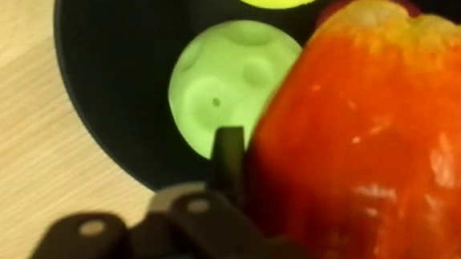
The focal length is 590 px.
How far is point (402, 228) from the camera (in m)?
0.121
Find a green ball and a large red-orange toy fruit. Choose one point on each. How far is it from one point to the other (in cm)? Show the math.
Green ball: at (232, 66), depth ~ 23.4 cm
Large red-orange toy fruit: at (389, 165), depth ~ 12.2 cm
Gap across the image ~ 5.6 cm
Depth gap = 23.4 - 12.2 = 11.2 cm
Straight-line distance = sqrt(gap across the image**2 + depth gap**2) = sqrt(5.6**2 + 11.2**2) = 12.5 cm
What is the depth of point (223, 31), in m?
0.245
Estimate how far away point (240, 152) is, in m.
0.144
